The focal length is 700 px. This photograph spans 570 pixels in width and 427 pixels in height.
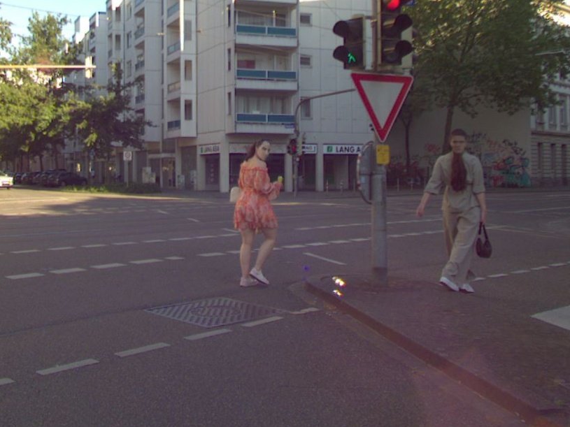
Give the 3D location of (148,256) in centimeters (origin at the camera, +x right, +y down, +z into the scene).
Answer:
(-223, 69, 1135)

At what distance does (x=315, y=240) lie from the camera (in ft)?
48.0

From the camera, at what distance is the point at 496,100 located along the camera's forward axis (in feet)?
182

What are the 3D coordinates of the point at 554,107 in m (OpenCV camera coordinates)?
(21.76, -8.77, 63.49)

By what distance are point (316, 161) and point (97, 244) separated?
35.7 meters

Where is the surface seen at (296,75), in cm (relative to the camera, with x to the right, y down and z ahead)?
(70, -863, 4571)

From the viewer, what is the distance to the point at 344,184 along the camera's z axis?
160 feet

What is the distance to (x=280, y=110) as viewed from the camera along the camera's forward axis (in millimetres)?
47167

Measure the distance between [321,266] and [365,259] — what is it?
4.42ft

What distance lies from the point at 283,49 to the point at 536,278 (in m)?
37.0

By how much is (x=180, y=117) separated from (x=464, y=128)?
4142 centimetres

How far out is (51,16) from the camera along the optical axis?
69.1 m

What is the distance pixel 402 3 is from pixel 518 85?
989 cm

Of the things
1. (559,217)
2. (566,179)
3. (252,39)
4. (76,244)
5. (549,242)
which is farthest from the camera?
(566,179)

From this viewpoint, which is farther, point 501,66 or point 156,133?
point 156,133

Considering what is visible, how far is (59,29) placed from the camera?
68.7 meters

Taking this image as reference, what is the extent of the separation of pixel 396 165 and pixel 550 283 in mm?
57523

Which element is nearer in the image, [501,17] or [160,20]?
[501,17]

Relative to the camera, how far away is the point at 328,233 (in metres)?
16.3

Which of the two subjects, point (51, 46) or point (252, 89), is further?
point (51, 46)

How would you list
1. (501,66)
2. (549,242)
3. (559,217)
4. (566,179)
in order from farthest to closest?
1. (566,179)
2. (501,66)
3. (559,217)
4. (549,242)

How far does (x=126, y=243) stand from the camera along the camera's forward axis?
13253 mm

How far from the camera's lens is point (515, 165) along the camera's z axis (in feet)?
198
